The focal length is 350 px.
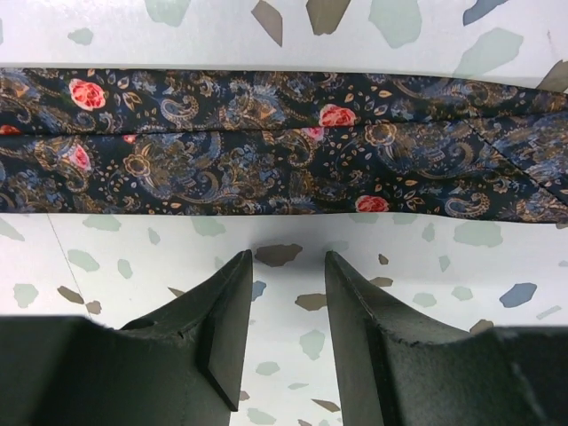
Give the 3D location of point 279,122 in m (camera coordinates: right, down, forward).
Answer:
(-0.004, -0.033, 0.120)

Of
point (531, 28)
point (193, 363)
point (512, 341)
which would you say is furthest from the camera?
point (531, 28)

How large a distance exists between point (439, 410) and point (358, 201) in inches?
3.48

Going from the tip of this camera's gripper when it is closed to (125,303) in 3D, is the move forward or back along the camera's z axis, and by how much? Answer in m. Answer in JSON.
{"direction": "forward", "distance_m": 0.026}

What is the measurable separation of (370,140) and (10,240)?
0.553 feet

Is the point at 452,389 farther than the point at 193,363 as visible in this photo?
No

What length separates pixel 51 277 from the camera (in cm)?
17.1

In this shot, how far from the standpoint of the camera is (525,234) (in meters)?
0.137

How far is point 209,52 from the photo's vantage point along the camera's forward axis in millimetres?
114

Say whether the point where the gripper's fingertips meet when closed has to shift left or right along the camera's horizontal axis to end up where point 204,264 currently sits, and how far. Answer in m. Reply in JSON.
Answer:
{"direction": "left", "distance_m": 0.038}

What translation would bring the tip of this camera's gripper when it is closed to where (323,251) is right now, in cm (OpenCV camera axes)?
(1.5, -0.4, 0.0)

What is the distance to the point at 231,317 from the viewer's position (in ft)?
0.320

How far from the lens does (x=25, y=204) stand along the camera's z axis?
14.1 cm

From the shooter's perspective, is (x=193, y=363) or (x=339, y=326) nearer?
(x=193, y=363)

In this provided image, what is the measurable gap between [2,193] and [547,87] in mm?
203

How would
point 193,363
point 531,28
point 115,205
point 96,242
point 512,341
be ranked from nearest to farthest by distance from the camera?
point 512,341 → point 193,363 → point 531,28 → point 115,205 → point 96,242

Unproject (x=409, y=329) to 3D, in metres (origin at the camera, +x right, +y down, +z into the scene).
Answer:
(0.023, 0.022, 0.068)

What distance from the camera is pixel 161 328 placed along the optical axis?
0.069 meters

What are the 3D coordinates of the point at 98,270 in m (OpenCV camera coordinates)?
(-0.092, 0.025, 0.166)

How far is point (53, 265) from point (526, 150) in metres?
0.201

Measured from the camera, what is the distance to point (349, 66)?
0.371 feet

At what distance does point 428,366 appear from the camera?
0.154 feet

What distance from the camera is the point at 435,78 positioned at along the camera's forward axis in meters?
0.111

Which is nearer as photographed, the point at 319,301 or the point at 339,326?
the point at 339,326

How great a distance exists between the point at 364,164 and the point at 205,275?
0.294 feet

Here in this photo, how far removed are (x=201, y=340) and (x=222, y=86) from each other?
3.30 inches

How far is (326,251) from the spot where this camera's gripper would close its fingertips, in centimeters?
1.7
